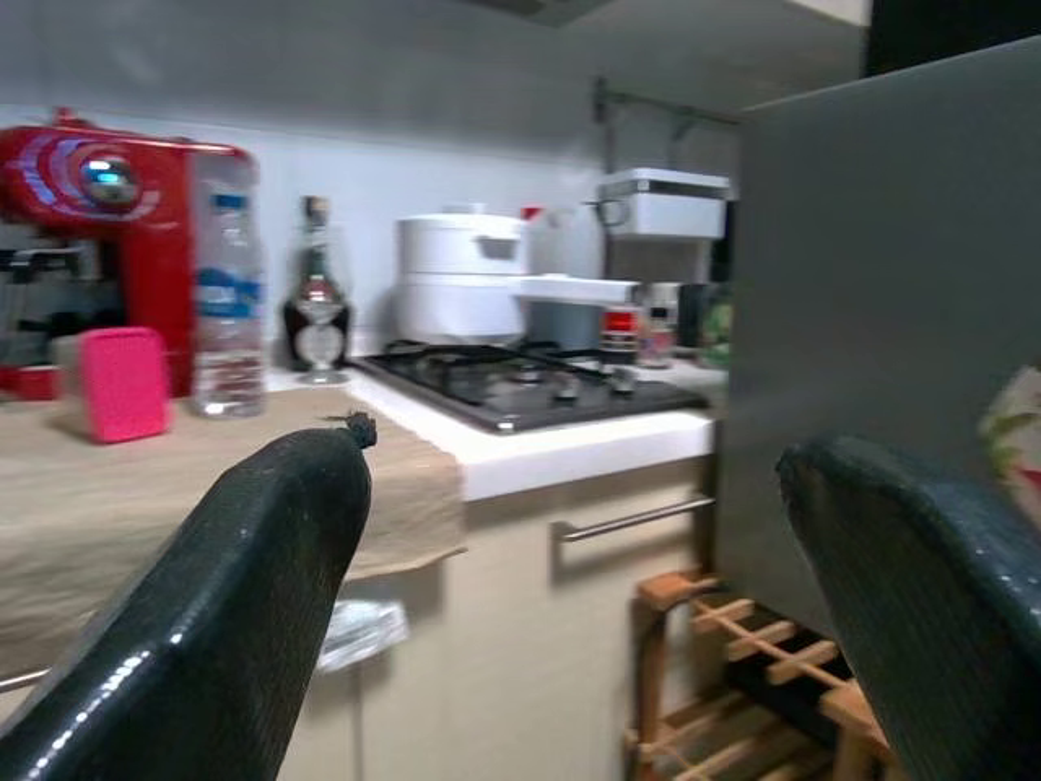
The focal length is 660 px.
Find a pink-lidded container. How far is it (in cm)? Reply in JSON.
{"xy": [114, 381], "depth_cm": 50.5}
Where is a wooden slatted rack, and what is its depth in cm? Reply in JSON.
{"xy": [659, 736], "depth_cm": 67.3}
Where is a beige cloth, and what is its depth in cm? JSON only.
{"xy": [88, 511], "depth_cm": 39.9}
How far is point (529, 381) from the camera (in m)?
0.776
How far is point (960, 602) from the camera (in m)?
0.062
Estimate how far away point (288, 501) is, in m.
0.072
